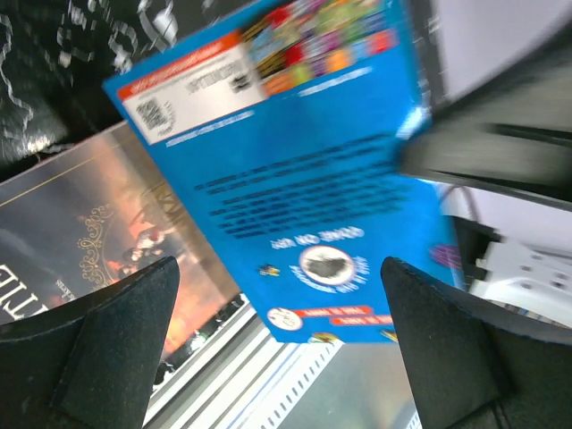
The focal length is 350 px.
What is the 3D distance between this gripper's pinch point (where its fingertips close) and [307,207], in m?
0.037

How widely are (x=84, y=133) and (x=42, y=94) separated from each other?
0.033m

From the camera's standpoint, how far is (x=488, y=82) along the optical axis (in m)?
0.135

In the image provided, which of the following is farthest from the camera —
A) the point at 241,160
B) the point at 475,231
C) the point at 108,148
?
the point at 475,231

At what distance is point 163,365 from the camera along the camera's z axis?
0.310 meters

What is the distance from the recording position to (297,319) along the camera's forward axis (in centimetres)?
23.5

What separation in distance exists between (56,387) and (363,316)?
177 millimetres

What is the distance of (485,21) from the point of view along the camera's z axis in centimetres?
50.4

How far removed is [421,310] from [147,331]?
8.8 cm

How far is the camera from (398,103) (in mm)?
135

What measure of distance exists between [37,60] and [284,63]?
0.604ft

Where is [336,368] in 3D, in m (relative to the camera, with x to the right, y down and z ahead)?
(0.069, 0.211, 0.485)

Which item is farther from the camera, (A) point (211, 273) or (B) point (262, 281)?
(A) point (211, 273)

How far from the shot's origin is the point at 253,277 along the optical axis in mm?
219

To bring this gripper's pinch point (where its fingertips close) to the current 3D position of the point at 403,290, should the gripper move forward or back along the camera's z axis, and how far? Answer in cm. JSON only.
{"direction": "back", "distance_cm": 2.6}

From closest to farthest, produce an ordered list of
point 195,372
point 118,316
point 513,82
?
point 118,316
point 513,82
point 195,372

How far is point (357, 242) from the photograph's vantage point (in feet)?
0.597

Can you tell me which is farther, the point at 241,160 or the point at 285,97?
the point at 241,160

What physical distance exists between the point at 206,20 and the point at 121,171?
167mm

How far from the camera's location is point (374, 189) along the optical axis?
16.1cm

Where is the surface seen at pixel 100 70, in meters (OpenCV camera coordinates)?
(-0.132, -0.104, 0.243)

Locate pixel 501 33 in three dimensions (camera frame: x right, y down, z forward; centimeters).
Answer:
(31.2, -26.8, 50.2)

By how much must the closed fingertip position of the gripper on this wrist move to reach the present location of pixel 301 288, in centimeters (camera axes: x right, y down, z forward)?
(1.1, 2.4, 6.4)

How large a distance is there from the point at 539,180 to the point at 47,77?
0.925 ft

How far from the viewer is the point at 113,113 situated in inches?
9.96

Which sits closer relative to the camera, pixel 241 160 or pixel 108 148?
pixel 241 160

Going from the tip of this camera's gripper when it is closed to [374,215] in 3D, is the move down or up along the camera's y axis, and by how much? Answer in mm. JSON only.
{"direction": "up", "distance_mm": 20}
